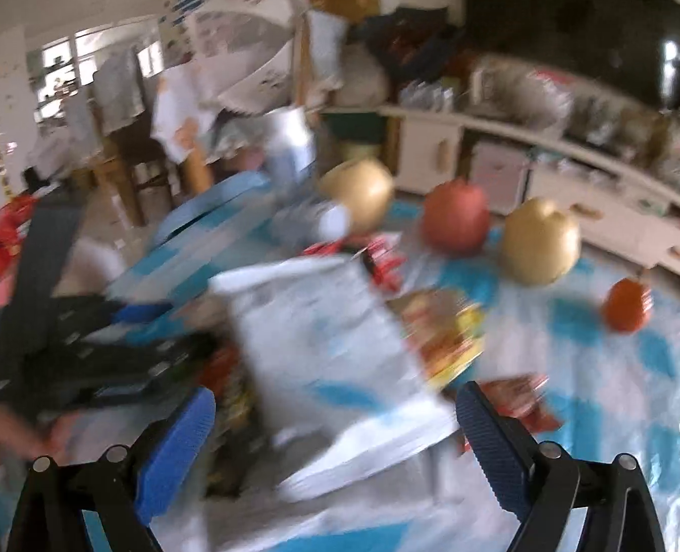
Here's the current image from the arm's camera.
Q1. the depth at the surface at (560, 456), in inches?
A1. 2.3

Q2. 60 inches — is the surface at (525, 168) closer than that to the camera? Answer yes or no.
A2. yes

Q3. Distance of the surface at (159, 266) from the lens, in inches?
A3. 12.6

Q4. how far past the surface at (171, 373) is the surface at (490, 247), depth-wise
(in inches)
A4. 6.3

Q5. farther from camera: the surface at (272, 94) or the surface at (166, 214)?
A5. surface at (166, 214)

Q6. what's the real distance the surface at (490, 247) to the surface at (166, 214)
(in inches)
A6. 68.3

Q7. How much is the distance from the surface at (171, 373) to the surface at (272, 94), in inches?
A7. 51.7

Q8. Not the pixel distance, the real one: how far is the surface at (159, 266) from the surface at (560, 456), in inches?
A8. 15.0

